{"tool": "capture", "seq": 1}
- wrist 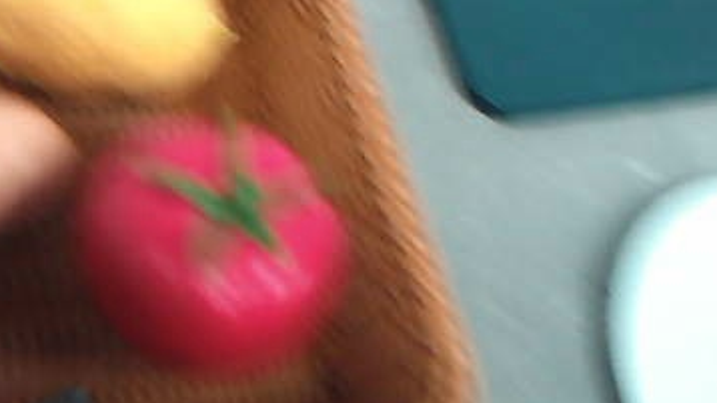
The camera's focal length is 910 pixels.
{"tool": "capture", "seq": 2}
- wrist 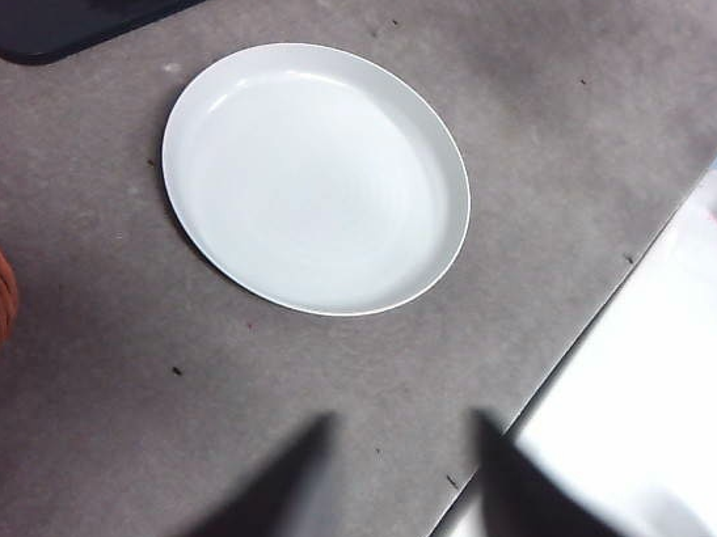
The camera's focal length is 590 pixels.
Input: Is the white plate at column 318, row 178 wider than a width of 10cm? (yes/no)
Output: yes
